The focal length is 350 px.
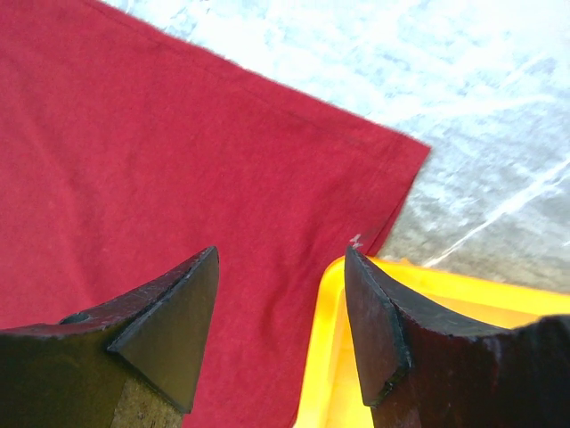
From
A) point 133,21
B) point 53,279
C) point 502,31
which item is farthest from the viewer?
point 53,279

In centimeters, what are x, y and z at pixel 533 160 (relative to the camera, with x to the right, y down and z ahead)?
(15.6, -3.3, 22.5)

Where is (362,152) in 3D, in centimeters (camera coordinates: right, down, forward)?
(4.8, -4.1, 23.9)

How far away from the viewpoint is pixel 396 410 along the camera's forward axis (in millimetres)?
77

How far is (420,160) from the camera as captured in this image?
0.769ft

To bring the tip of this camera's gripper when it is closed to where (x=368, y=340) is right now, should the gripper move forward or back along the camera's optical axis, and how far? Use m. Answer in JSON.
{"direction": "back", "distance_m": 0.051}

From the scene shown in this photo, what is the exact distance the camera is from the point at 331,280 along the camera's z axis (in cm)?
18.9

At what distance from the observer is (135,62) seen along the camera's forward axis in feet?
0.84

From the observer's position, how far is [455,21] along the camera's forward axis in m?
0.23

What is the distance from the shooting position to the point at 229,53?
0.810ft

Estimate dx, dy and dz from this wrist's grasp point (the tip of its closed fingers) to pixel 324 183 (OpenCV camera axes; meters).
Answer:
(0.028, -0.039, 0.095)

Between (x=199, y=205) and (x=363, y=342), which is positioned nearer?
(x=363, y=342)

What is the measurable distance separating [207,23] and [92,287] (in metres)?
0.22

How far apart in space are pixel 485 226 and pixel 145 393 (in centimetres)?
22.6

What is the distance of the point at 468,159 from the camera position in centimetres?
23.0

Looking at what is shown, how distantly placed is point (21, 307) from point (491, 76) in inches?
15.53

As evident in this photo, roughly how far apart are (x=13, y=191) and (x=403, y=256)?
307 mm

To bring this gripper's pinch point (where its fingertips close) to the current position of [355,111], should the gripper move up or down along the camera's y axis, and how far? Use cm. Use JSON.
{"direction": "up", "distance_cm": 8.7}

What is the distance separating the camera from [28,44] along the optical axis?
26.8 cm

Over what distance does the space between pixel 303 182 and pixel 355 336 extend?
143 millimetres

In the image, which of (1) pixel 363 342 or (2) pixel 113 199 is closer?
(1) pixel 363 342

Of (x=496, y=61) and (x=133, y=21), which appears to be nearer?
(x=496, y=61)

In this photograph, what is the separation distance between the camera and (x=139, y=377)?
7.4 cm

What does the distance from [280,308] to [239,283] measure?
3.5cm

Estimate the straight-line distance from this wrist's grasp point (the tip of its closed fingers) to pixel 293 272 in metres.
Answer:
0.11

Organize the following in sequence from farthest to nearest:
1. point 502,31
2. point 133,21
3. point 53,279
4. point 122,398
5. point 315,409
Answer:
point 53,279 → point 133,21 → point 502,31 → point 315,409 → point 122,398

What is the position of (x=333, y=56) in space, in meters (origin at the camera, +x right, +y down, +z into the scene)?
(0.028, -0.106, 0.237)
